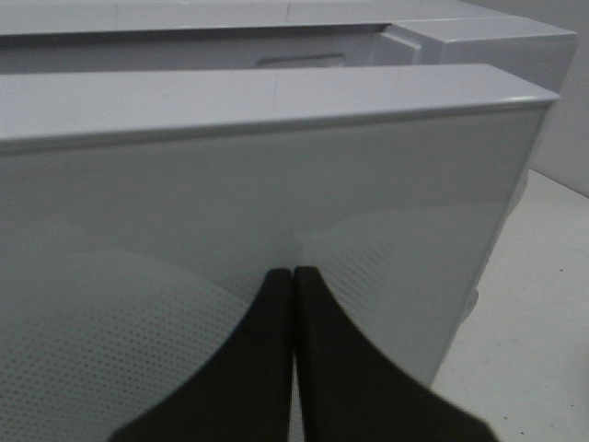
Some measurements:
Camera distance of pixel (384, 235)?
The camera is 132 mm from pixel (384, 235).
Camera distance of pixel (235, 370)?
The camera is 74 mm from pixel (235, 370).
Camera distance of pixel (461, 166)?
The camera is 131 mm from pixel (461, 166).
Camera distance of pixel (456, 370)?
The camera is 348 mm from pixel (456, 370).
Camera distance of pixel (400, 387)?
The camera is 68 mm from pixel (400, 387).
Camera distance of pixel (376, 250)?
The camera is 135 mm from pixel (376, 250).
